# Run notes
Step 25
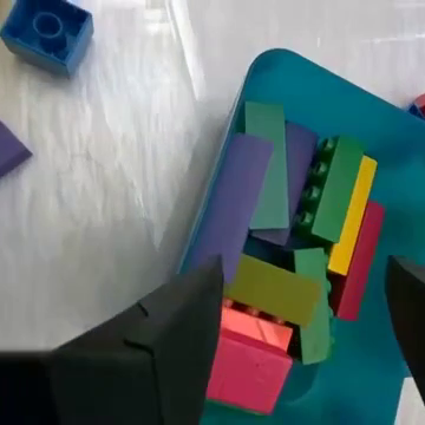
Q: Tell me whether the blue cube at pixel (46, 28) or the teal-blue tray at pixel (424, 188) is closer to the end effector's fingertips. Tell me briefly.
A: closer: the teal-blue tray
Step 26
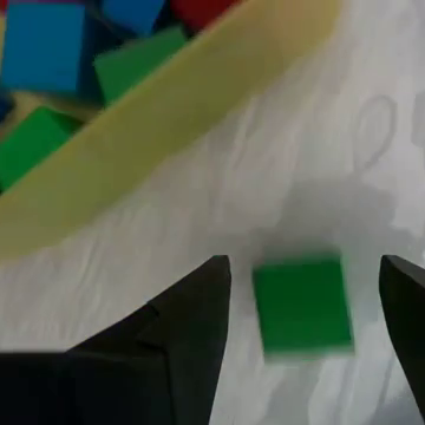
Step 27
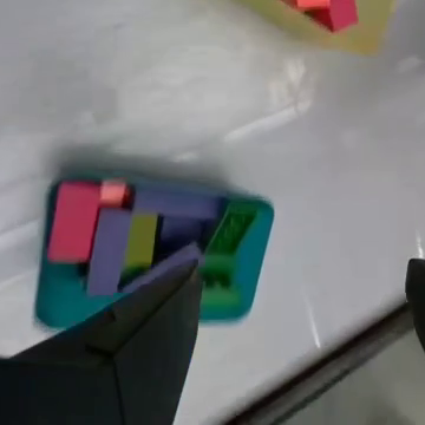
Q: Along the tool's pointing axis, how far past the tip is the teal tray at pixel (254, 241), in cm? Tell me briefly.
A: Looks like 24 centimetres.
